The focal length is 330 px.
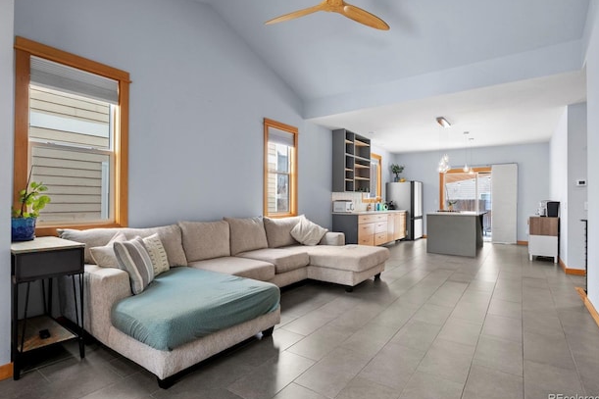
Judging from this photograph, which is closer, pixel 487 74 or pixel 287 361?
pixel 287 361

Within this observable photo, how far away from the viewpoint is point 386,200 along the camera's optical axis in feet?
32.1

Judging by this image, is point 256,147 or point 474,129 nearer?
point 256,147

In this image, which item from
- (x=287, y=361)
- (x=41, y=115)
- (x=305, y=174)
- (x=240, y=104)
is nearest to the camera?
(x=287, y=361)

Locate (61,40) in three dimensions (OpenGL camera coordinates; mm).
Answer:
(-2155, 1437, -2941)

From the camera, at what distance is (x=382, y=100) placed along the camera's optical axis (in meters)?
5.13

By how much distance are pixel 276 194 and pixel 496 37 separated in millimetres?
3766

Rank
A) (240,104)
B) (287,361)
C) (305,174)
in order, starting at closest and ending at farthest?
1. (287,361)
2. (240,104)
3. (305,174)

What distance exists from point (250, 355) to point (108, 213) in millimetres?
2124

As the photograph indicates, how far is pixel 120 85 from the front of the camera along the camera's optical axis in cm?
338

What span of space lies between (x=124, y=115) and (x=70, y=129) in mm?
507

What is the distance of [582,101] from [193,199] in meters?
5.77

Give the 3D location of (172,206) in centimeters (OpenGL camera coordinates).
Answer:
(-150, -8, -385)

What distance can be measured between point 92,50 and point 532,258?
304 inches

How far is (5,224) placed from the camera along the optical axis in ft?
6.95

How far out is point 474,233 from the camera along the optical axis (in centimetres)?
653

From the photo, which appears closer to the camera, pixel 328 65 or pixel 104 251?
pixel 104 251

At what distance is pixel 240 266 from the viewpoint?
11.2 ft

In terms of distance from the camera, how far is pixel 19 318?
2643 millimetres

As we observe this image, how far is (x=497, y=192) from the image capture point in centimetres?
876

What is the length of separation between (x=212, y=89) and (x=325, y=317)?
10.5ft

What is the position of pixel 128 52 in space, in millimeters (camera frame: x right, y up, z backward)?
(-1810, 1561, -3454)

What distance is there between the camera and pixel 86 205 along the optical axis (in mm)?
3239
